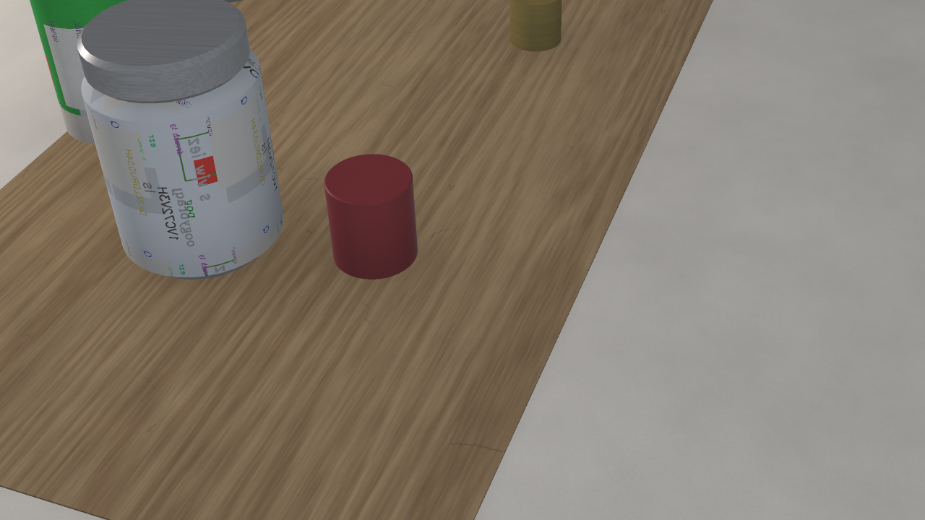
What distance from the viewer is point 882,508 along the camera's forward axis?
37.1cm

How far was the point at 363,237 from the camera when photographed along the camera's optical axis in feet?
1.48

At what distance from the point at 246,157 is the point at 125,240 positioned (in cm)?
6.4

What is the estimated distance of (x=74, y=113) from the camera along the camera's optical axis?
54.0 centimetres

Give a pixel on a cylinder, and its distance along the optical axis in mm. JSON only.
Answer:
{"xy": [371, 216], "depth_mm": 445}

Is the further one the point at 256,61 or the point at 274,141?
the point at 274,141

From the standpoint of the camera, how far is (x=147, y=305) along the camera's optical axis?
0.46m

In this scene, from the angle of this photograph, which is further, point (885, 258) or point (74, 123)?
point (74, 123)

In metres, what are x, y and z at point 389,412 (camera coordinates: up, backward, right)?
(-0.053, -0.408, -0.025)

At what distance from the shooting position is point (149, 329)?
44.6 centimetres

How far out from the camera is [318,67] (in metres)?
0.60

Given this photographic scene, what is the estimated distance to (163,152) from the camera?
423 mm

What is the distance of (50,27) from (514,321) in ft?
0.80

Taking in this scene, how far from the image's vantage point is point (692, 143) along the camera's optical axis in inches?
21.03

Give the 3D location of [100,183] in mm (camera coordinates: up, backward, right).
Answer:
(34, -522, -160)

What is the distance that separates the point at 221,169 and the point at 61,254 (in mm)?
94

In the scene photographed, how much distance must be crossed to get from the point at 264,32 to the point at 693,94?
0.750 ft

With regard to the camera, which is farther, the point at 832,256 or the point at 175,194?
the point at 832,256
